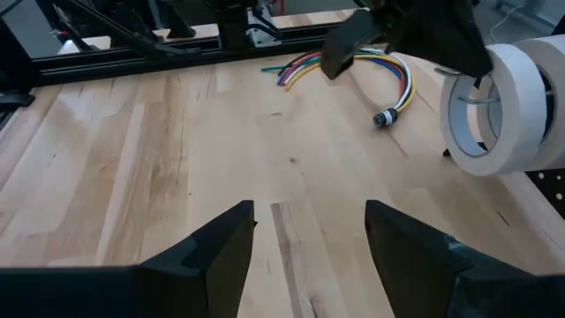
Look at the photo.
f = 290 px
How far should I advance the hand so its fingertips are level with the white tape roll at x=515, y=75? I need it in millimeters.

117 millimeters.

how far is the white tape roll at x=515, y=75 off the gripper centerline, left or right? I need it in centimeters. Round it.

Right 16 centimeters.

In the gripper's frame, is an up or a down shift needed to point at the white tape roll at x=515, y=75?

Up.

